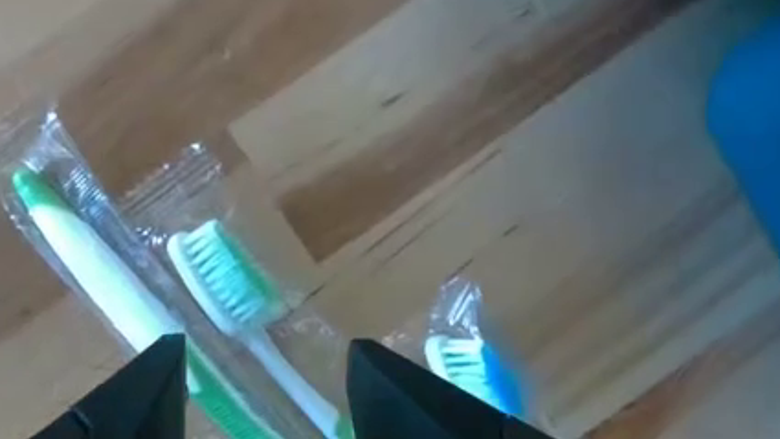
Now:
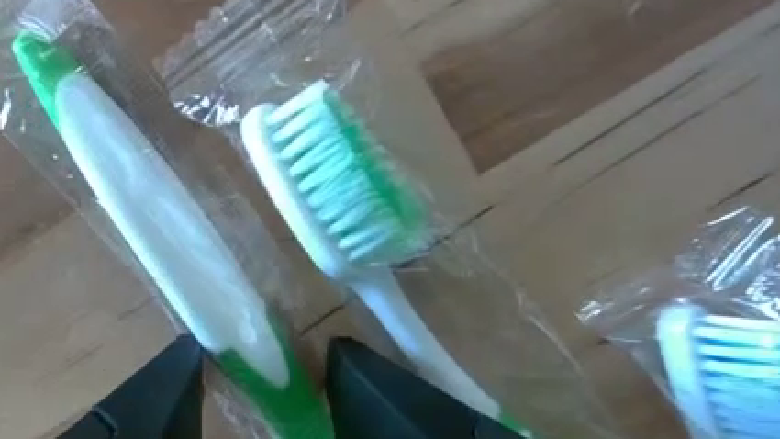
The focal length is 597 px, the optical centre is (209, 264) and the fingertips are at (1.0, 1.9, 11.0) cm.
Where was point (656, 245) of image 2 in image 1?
[417, 301]
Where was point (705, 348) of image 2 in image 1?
[448, 359]
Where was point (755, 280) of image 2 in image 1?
[466, 317]
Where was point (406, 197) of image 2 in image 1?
[268, 283]
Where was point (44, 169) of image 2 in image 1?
[50, 260]
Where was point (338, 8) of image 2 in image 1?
[220, 178]
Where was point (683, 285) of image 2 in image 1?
[434, 323]
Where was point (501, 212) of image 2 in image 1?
[330, 287]
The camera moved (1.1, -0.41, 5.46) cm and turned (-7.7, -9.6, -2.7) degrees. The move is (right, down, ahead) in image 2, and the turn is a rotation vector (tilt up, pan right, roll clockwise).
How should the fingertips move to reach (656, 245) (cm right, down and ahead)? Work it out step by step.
Match in image 1: (417, 301)
Lens distortion: small
Without the rotation = (417, 301) rotated by (7.7, 9.6, 2.7) degrees = (537, 233)
Shift in x = 537 - 656 = -119 px
Pixels from centre = 537 - 209 = 328 px
Depth = (focal length × move right - pixels from centre × move ahead) / shift = (597 × 1.1 - 328 × 5.46) / (-119) = (656.7 - 1790.88) / (-119) = -1134.18 / (-119) = 9.5 cm
Right of the camera = (x - centre x) × depth / focal length = (656 - 209) × 9.5 / 597 = 7.1 cm
Down from the camera = (y - centre y) × depth / focal length = (245 - 264) × 9.5 / 597 = -0.3 cm
From the fingertips = (right, down, depth) - fingertips = (7.1, -0.3, 9.5) - (1.0, 1.9, 11.0) = (6.1, -2.2, -1.5) cm
Between the fingers? no
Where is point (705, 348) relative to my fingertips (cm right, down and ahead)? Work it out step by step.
Match in image 1: (448, 359)
Lens distortion: small
Without the rotation = (448, 359) rotated by (7.7, 9.6, 2.7) degrees = (566, 297)
Shift in x = 566 - 705 = -139 px
Pixels from centre = 566 - 209 = 357 px
Depth = (focal length × move right - pixels from centre × move ahead) / shift = (597 × 1.1 - 357 × 5.46) / (-139) = (656.7 - 1949.22) / (-139) = -1292.52 / (-139) = 9.3 cm
Right of the camera = (x - centre x) × depth / focal length = (705 - 209) × 9.3 / 597 = 7.7 cm
Down from the camera = (y - centre y) × depth / focal length = (348 - 264) × 9.3 / 597 = 1.3 cm
From the fingertips = (right, down, depth) - fingertips = (7.7, 1.3, 9.3) - (1.0, 1.9, 11.0) = (6.7, -0.6, -1.7) cm
Between the fingers? no
